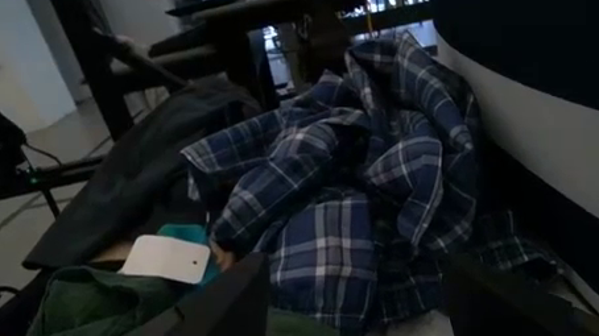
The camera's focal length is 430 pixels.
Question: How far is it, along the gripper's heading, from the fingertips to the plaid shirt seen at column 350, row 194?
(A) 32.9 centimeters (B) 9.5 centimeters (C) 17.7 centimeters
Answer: (C) 17.7 centimeters

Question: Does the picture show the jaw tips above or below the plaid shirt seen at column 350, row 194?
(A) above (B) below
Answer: (B) below

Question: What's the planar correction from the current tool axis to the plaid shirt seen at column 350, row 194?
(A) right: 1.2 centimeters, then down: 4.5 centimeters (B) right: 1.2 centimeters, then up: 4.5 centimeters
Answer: (A) right: 1.2 centimeters, then down: 4.5 centimeters

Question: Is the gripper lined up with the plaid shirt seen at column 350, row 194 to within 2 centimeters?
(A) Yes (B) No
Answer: (B) No

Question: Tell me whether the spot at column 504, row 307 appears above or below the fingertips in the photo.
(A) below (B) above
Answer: (A) below

